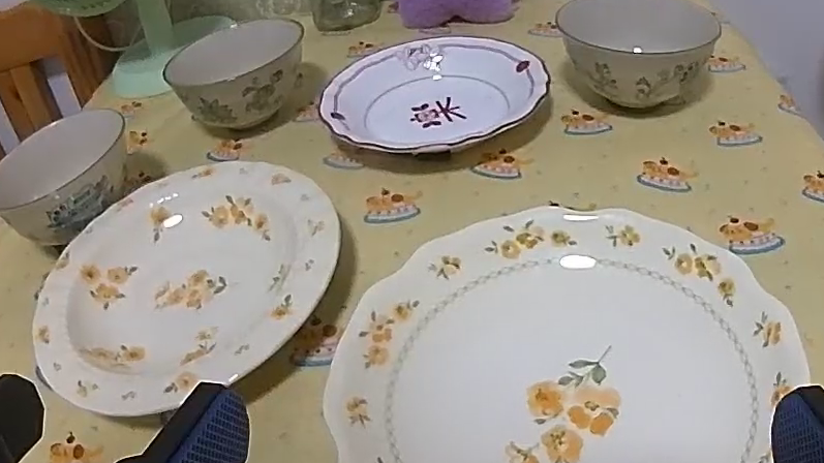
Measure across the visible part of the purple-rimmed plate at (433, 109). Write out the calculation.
True size ≈ 17.7 cm
Edge pixels: (320, 117), (549, 74)
Size in the image = √((549 - 320)² + (117 - 74)²) = 233 px
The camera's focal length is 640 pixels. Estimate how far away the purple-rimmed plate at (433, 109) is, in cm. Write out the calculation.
Distance from the camera = focal length · true size / size in the image = 640 · 17.7 / 233 = 48.6 cm
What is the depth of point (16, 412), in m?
0.113
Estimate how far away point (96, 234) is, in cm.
36.8
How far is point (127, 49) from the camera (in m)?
0.659
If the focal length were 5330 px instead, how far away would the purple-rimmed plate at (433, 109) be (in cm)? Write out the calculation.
Distance from the camera = focal length · true size / size in the image = 5330 · 17.7 / 233 = 404.9 cm
